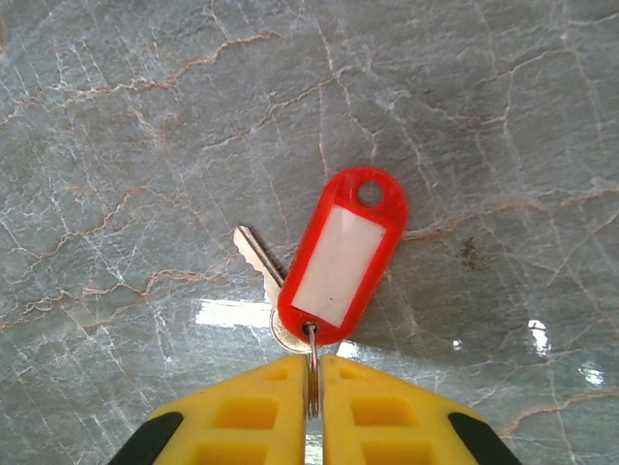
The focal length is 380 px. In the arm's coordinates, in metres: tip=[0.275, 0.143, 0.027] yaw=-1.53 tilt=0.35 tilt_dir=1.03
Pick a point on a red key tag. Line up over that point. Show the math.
Red key tag: pixel (351, 237)
Going straight down, the gripper lands at: (323, 354)
Error right in the picture ≈ 0.007 m
Error up in the picture ≈ 0.032 m
Picture right, in the arm's axes = (cos(yaw), sin(yaw)) = (cos(-1.53), sin(-1.53)) = (0.041, -0.999)
Picture up, in the arm's axes = (-sin(yaw), cos(yaw)) = (0.999, 0.041)
Move = error right * picture right + error up * picture up = 0.007 * (0.041, -0.999) + 0.032 * (0.999, 0.041) = (0.032, -0.006) m
Goal = tip + move = (0.275, 0.143) + (0.032, -0.006) = (0.307, 0.137) m
Distance to move = sqrt(0.032^2 + (-0.006)^2) = 0.033 m
Already lined up (within 0.02 m)? 0.033 >= 0.02, so no
